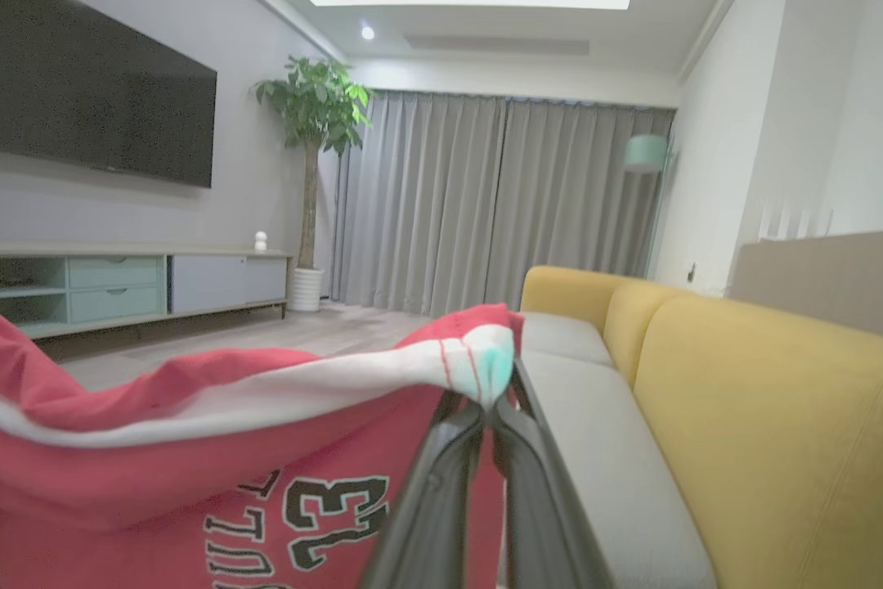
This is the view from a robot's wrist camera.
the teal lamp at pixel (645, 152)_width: 1 foot.
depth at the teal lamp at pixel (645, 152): 9 feet.
